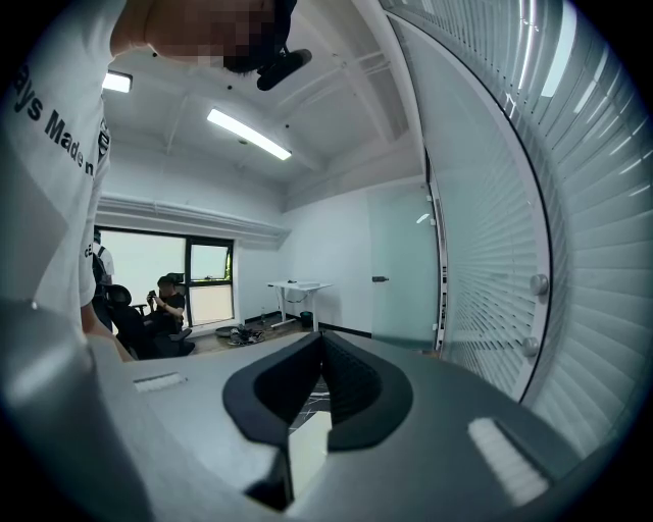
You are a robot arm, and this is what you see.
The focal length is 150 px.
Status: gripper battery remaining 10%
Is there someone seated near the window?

Yes, there is.

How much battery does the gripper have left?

10%

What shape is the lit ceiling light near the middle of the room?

A long, thin rectangle

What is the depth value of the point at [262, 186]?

3.35 m

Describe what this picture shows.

A fisheye view of a pale room with black gripper jaws over a grey surface, a person in a white T-shirt leaning in close, other people in the background, and a glass door on the right.

